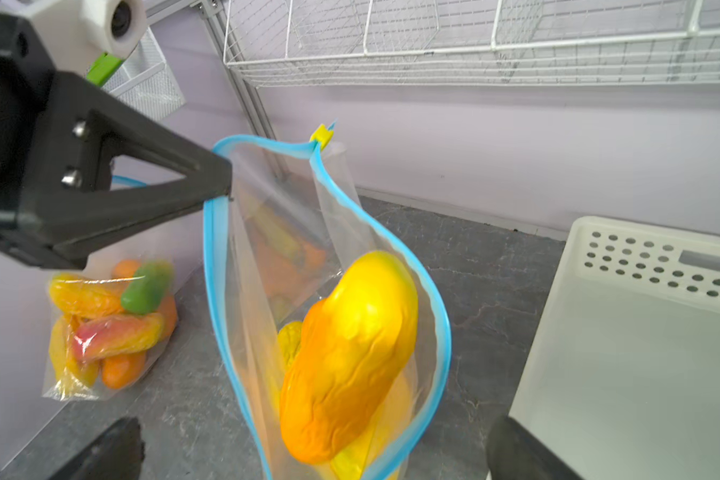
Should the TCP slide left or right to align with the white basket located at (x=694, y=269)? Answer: right
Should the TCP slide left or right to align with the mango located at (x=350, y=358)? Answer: right
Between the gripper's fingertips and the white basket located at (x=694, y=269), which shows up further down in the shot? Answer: the gripper's fingertips
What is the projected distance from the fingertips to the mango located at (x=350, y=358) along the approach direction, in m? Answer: 0.065 meters
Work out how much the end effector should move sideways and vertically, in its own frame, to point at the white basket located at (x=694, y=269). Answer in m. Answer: 0.361 meters to the right and 0.089 meters down
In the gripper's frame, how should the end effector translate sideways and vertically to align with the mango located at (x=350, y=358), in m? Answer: 0.018 meters to the right and 0.035 meters down
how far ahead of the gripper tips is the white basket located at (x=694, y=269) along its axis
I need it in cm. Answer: 23.0 centimeters
